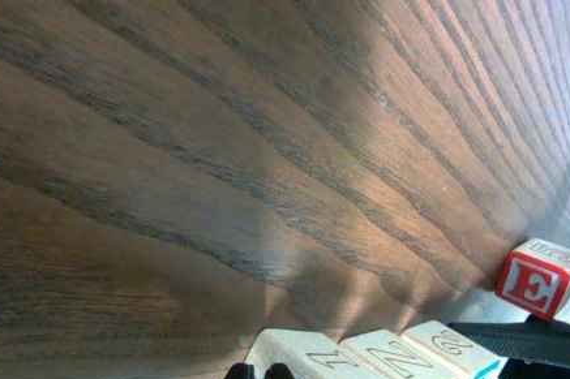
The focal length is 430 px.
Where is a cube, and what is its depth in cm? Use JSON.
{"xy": [544, 267], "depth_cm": 21.4}
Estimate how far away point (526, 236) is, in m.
0.244
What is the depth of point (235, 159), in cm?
8.4
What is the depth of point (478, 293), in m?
0.228
